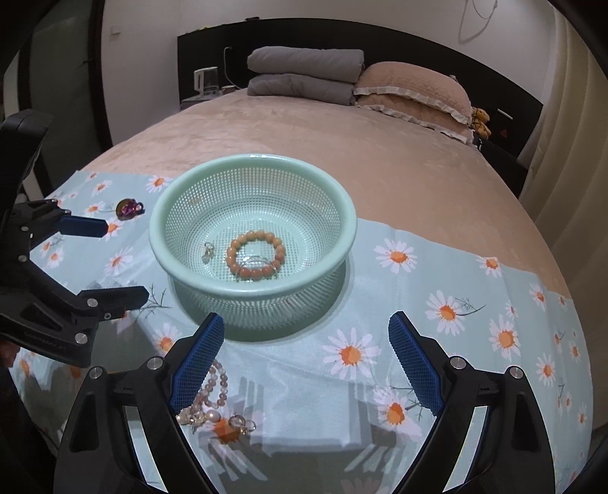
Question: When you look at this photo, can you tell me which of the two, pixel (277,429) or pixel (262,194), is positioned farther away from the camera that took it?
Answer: pixel (262,194)

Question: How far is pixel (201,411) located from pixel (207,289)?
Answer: 4.4 inches

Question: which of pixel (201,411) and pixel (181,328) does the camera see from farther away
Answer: pixel (181,328)

